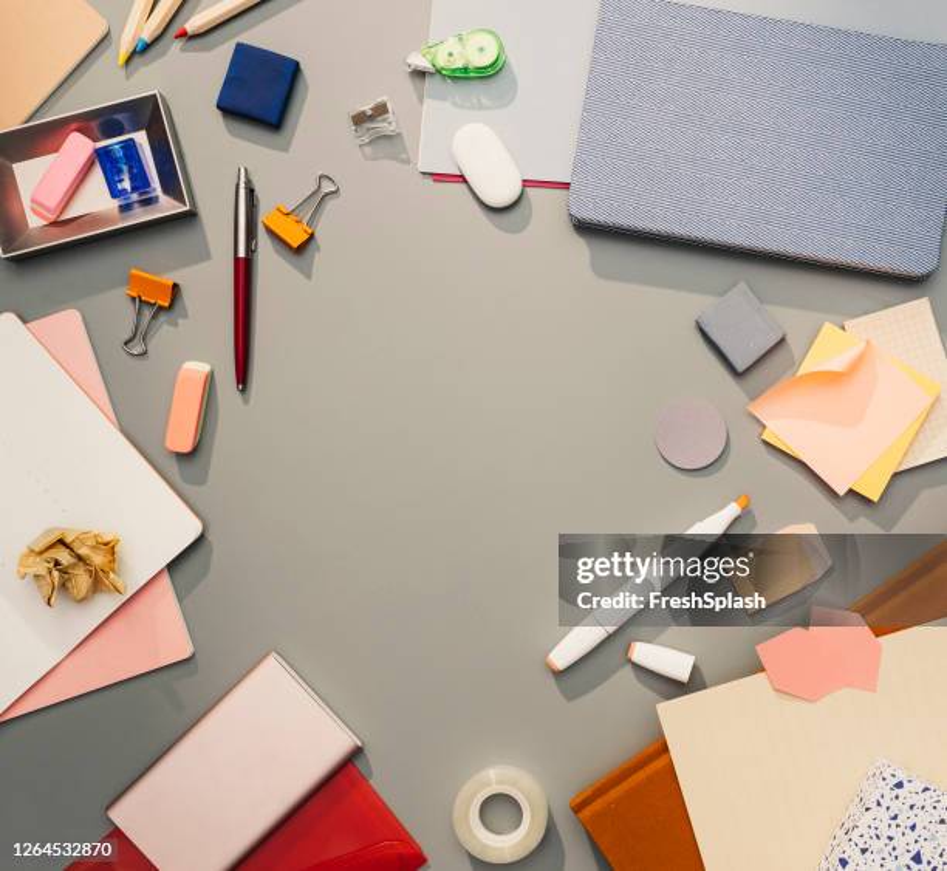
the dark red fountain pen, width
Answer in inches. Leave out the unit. 0.4
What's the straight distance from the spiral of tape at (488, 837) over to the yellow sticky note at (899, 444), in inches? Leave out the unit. 12.8
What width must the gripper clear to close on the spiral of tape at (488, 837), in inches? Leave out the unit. 2.2
